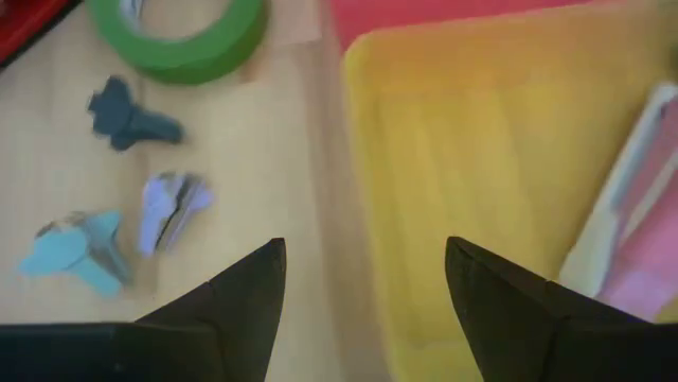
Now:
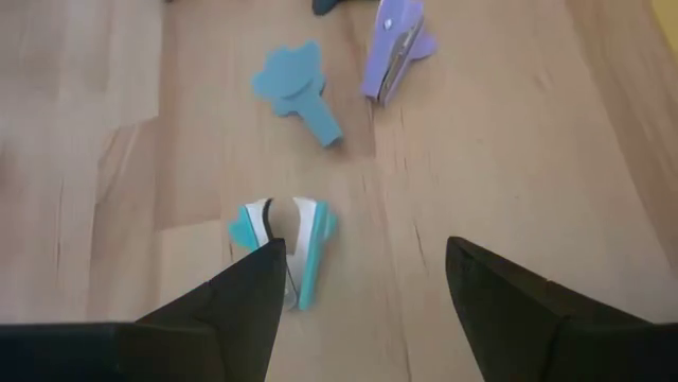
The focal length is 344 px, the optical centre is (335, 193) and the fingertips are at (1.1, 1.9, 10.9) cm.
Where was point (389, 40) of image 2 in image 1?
[155, 217]
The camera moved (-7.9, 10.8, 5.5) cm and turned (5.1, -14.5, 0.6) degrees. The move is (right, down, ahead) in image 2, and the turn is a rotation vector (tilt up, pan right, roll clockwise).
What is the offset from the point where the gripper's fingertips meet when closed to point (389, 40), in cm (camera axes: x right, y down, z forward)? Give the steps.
Match in image 1: (155, 217)
Lens distortion: small
With the camera's turn undone = (155, 217) rotated by (-5.1, 14.5, -0.6) degrees = (254, 246)
Parallax in y = 246 - 40 = 206 px
Pixels from centre = 246 - 193 = 53 px
Depth = (focal length * move down - pixels from centre * move ahead) / parallax = (344 * 10.8 - 53 * 5.5) / 206 = (3715.2 - 291.5) / 206 = 3423.7 / 206 = 16.6 cm
Right of the camera = (x - centre x) * depth / focal length = (389 - 335) * 16.6 / 344 = 2.6 cm
Down from the camera = (y - centre y) * depth / focal length = (40 - 193) * 16.6 / 344 = -7.4 cm
From the fingertips = (right, down, depth) - fingertips = (2.6, -7.4, 16.6) - (1.1, 1.9, 10.9) = (1.5, -9.3, 5.7) cm
If I closed now, would that point be between the fingertips? no
